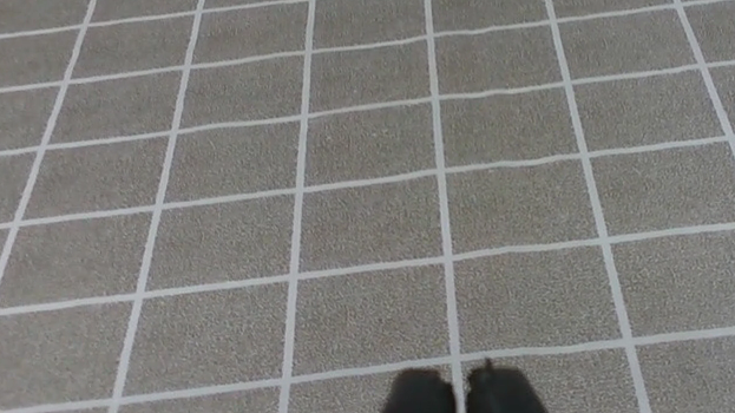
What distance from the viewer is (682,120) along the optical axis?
35.2 centimetres

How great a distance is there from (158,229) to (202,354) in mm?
58

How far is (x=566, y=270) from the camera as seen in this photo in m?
0.312

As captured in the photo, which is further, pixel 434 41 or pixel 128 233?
pixel 434 41

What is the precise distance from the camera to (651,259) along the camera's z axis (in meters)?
0.310

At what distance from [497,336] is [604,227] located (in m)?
0.053

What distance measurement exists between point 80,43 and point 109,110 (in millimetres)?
51

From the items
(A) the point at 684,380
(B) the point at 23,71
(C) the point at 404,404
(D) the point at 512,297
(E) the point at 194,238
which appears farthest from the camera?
(B) the point at 23,71

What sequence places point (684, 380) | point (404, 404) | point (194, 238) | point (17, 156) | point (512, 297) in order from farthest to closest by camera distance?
point (17, 156) > point (194, 238) > point (512, 297) > point (684, 380) > point (404, 404)

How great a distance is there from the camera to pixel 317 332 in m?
0.310

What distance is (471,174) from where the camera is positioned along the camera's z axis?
1.144ft

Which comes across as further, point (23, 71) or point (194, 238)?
point (23, 71)

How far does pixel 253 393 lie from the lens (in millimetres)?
297

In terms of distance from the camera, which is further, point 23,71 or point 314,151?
point 23,71

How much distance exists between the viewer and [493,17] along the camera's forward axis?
1.352 feet

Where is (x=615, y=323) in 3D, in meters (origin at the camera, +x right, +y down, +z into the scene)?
(0.069, 0.033, 0.295)

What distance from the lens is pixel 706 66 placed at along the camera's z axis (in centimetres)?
37.0

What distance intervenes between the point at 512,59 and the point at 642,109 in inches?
2.16

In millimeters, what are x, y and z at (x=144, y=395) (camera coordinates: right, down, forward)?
(-62, 53, 303)

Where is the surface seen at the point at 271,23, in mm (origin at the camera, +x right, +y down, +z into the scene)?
(-38, -74, 430)

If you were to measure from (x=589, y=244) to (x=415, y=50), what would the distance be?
12.0 cm

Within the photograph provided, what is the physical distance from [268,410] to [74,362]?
63mm

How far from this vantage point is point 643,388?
278mm
